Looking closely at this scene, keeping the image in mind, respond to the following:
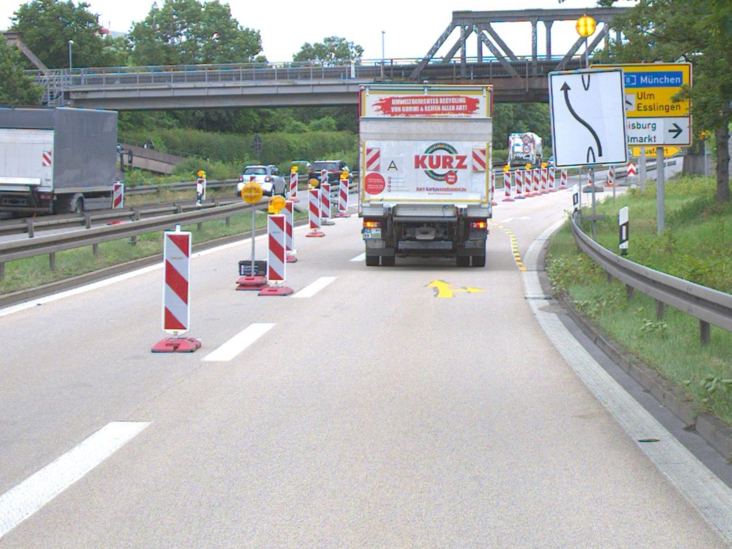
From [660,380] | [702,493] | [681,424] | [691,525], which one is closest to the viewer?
[691,525]

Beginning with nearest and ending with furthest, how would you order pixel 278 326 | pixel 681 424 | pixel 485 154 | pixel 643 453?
pixel 643 453 < pixel 681 424 < pixel 278 326 < pixel 485 154

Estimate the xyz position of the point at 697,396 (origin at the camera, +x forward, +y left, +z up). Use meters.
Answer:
(16.95, -2.60, -0.95)

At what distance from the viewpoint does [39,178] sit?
6406 centimetres

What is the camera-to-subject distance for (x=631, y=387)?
62.7ft

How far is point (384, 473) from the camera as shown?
43.0 ft

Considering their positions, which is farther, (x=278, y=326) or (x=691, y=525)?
(x=278, y=326)

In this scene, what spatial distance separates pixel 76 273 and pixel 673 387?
68.4 ft

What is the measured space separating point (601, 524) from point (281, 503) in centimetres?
183

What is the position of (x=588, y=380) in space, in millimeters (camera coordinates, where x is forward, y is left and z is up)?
(19936, -2049, -965)

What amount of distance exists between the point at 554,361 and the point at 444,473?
915 centimetres

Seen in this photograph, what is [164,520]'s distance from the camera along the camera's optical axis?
36.3 feet

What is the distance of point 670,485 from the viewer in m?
12.5

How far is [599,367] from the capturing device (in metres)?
21.3

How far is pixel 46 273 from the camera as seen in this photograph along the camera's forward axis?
36397 mm

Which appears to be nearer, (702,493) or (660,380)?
(702,493)

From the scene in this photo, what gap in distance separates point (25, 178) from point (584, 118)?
31218mm

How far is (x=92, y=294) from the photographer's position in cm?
3393

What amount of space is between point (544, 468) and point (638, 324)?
10.5 meters

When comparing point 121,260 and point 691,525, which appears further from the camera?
point 121,260

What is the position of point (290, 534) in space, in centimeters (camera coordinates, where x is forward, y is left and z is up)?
(1059, 37, -125)

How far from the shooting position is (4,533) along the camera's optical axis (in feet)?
34.8

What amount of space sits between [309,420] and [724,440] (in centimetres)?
326
